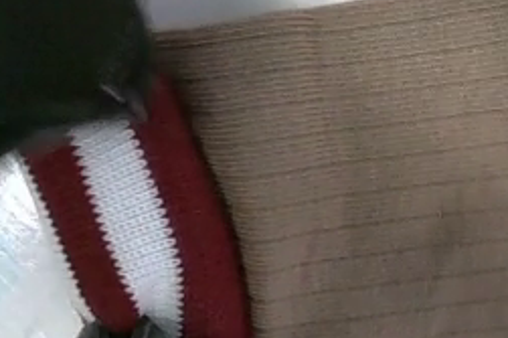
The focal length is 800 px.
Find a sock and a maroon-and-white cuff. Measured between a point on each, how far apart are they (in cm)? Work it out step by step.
Sock: pixel (502, 189), depth ≈ 14.1 cm
Maroon-and-white cuff: pixel (128, 199), depth ≈ 13.9 cm
Offset in the image plane ≈ 6.7 cm
Depth offset = 14.1 - 13.9 = 0.2 cm
Total distance = √(offset in the image plane² + depth offset²) = √(6.7² + 0.2²) = 6.7 cm
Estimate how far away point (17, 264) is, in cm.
16.3
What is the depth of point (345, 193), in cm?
14.5
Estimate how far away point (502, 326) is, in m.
0.146
